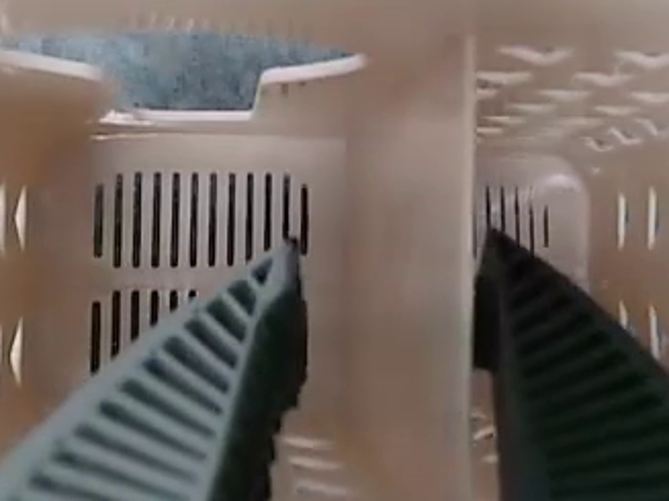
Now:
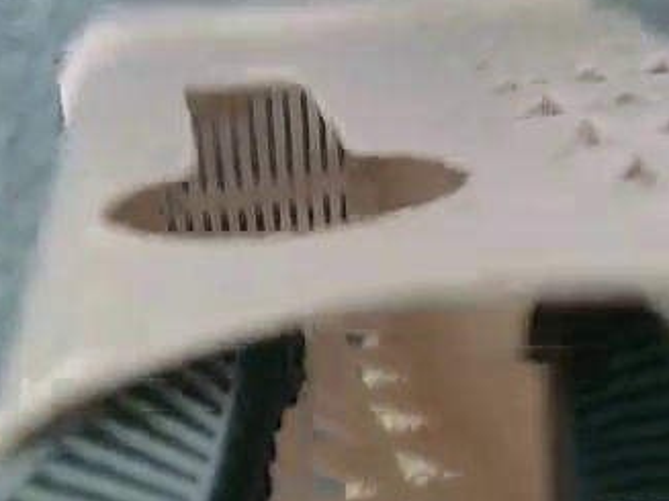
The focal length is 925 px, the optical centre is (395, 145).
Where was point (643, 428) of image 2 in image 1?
on the gripper
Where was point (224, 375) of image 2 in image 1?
on the gripper
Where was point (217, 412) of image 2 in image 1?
on the gripper
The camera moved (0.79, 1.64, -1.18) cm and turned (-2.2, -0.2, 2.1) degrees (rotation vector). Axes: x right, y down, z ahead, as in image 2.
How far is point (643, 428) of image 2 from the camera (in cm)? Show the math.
Same point in image 1: it moves with the camera, so can't triangulate
Depth by eye ≈ 9.6 cm
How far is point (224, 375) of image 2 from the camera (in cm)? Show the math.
Same point in image 1: it moves with the camera, so can't triangulate
Depth by eye ≈ 10.4 cm
